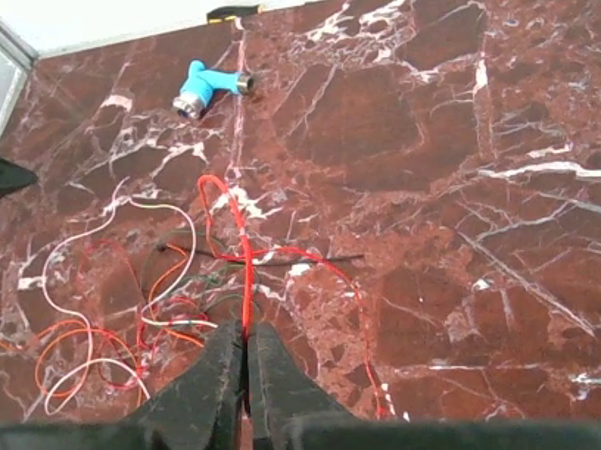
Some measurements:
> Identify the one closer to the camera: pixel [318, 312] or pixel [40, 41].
Pixel [318, 312]
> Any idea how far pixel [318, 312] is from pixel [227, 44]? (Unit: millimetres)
419 mm
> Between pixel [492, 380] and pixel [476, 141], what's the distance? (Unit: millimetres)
230 mm
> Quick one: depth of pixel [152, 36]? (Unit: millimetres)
864 mm
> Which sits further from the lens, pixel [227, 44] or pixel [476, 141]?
Pixel [227, 44]
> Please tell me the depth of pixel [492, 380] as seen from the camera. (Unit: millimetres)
461 mm
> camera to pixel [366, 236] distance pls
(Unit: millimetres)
566 mm
